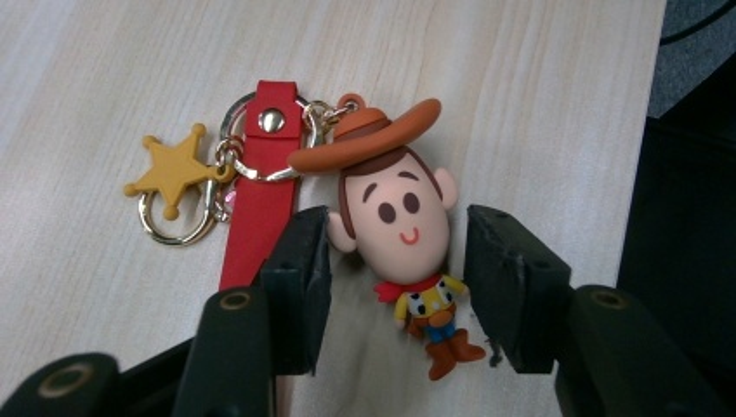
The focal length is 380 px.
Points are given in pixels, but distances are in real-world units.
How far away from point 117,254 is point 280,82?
2.76 inches

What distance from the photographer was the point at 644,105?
0.12m

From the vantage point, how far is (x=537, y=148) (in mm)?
117

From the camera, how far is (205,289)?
0.11 metres

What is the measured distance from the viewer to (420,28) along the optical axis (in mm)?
124

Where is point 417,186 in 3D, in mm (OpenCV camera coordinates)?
(12, -5, 91)

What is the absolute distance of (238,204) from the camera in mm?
107

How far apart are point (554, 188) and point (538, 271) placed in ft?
0.20

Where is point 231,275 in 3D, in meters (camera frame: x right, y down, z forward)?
(-0.038, 0.018, 0.103)

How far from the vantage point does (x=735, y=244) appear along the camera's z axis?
0.445 ft

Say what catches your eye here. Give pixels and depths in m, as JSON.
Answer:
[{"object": "cowboy figure keychain", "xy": [403, 252], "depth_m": 0.091}, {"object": "red strap", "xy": [261, 200], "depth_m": 0.108}, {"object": "yellow star charm", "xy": [172, 171], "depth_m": 0.109}]

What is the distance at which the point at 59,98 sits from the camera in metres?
0.12

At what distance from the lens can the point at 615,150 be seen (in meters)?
0.12

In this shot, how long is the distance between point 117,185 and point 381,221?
0.08 metres

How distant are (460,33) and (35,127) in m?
0.14
